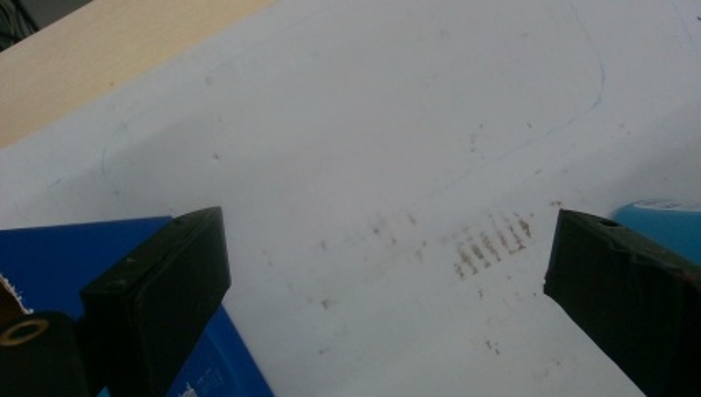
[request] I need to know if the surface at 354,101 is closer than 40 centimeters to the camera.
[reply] Yes
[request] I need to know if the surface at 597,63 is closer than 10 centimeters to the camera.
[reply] No
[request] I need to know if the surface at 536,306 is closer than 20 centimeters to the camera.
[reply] No
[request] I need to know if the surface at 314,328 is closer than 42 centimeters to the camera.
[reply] Yes
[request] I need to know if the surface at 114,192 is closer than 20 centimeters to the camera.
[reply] No
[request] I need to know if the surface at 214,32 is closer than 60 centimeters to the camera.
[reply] Yes
